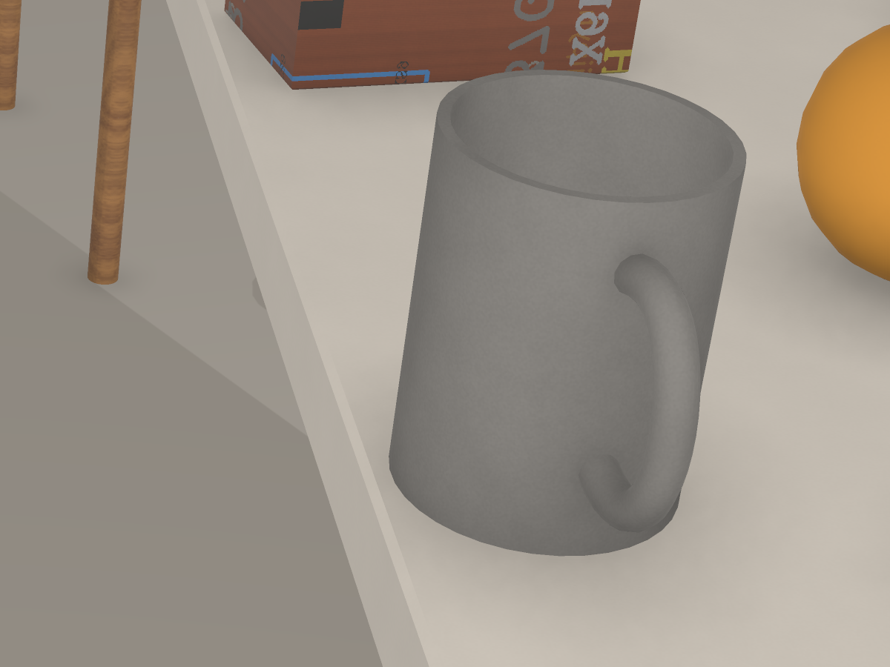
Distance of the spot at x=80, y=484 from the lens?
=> 223.8 cm
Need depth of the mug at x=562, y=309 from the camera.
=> 61.5 cm
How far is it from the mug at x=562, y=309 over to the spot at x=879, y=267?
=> 18.7 cm
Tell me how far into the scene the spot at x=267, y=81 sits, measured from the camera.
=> 86.6 cm
